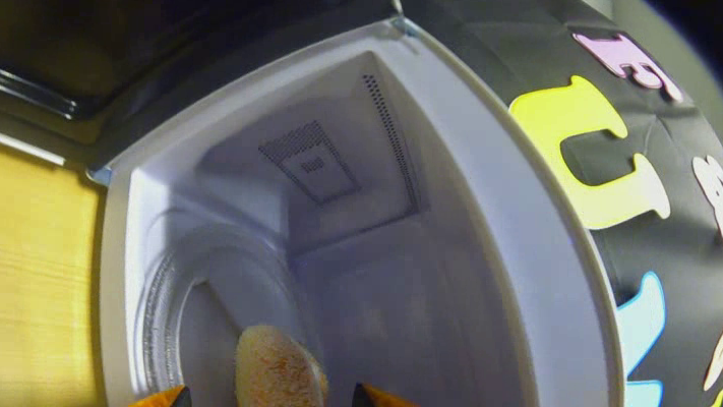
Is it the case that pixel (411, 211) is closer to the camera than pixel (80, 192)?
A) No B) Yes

A) No

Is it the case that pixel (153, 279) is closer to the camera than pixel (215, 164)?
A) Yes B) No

A) Yes

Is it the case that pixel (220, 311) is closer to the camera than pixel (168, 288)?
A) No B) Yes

A) No

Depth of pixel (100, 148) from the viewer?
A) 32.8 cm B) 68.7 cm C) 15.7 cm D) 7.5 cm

C) 15.7 cm

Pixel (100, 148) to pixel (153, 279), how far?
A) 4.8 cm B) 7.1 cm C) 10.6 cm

C) 10.6 cm

